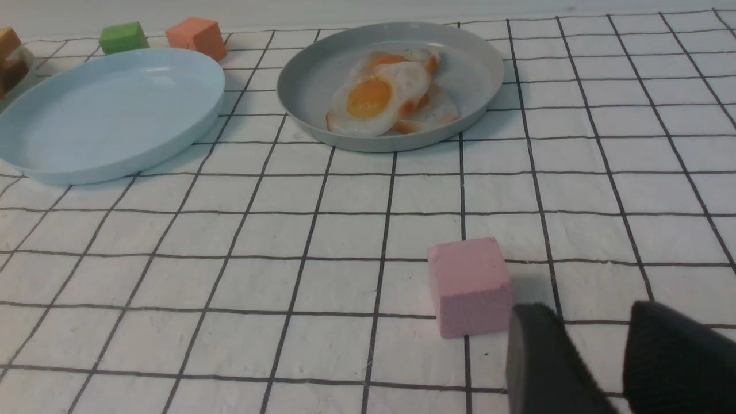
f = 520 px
1. Guess how far the point at <20, 135> is from the lens. (Unit: centimeters) Tell me briefly.
It's roughly 44.2 centimeters from the lens.
2. Where in the image do you see a pink cube, and how far from the camera (in centimeters)?
<469, 284>, 24.5 centimeters
3. Tell me whether the point at <655, 260> is closer to the camera than the grey plate. Yes or no?
Yes
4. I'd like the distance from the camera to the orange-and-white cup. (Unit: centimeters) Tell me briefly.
The camera can't see the orange-and-white cup from here.
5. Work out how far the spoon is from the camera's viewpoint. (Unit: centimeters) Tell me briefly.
I don't see the spoon anywhere in the frame.
6. farther from camera: the point at <355, 343> than the point at <115, 62>? Yes or no?
No
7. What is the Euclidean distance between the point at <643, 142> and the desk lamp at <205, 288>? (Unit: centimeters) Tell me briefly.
The camera can't see the desk lamp from here.
8. Locate the fried eggs and estimate the distance from the camera (centimeters).
<373, 98>, 40.9 centimeters
9. Point to the bare pale blue plate, then give the depth in centimeters.
<114, 114>, 46.2 centimeters
